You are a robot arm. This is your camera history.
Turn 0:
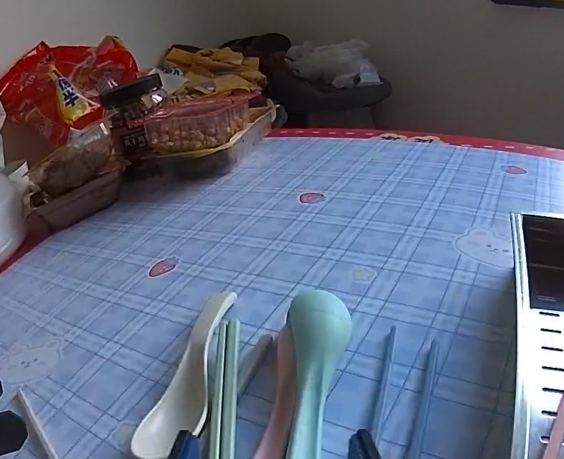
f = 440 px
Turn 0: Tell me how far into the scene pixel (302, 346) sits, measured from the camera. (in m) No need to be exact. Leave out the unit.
0.22
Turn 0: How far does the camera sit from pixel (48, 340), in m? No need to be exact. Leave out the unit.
0.32
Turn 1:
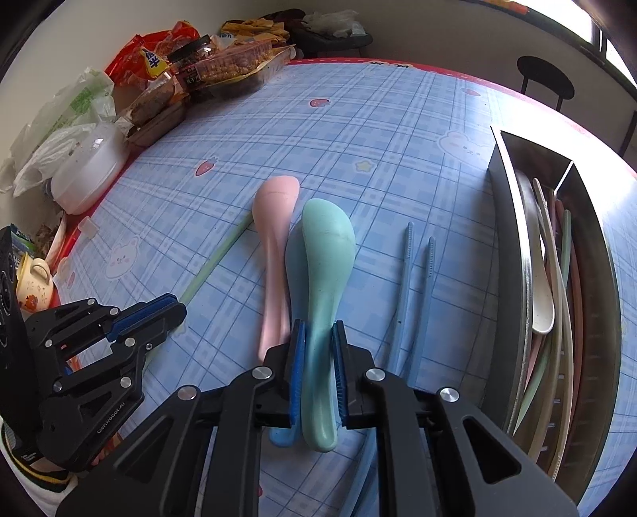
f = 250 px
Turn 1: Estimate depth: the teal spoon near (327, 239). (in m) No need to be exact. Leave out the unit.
0.13
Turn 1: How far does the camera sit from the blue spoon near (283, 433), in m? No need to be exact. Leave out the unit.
0.10
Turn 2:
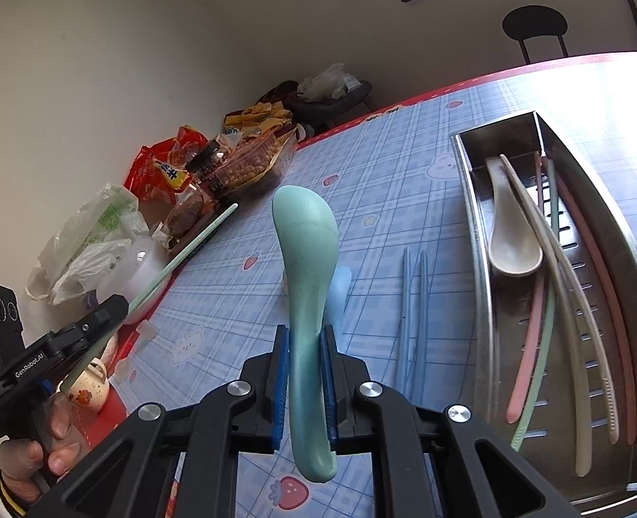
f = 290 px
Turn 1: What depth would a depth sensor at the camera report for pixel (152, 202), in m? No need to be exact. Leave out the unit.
0.24
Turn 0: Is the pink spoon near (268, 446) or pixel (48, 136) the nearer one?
pink spoon near (268, 446)
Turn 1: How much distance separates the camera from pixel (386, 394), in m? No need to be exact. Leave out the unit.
0.07
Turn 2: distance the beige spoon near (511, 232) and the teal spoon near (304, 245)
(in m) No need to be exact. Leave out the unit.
0.14
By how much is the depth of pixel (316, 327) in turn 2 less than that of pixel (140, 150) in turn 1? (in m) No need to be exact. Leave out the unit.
0.22
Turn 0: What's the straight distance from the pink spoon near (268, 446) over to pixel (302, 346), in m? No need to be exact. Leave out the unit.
0.05
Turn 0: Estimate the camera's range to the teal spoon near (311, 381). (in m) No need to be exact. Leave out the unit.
0.21
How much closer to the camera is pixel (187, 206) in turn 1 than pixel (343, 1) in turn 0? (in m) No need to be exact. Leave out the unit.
0.98
